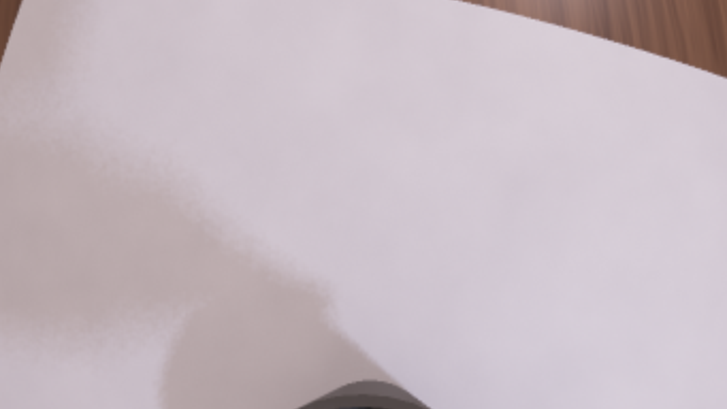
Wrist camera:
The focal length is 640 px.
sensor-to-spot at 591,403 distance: 21.9 cm.
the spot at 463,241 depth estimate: 22.7 cm.
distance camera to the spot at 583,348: 22.2 cm.
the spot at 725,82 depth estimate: 23.0 cm.
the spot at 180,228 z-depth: 23.1 cm.
